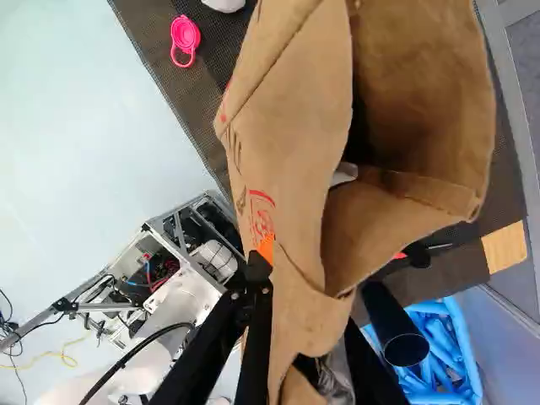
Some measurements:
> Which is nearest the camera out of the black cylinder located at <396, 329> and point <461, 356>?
the black cylinder located at <396, 329>
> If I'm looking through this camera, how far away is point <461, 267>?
19.8 inches
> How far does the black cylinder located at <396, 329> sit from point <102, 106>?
60.4 inches
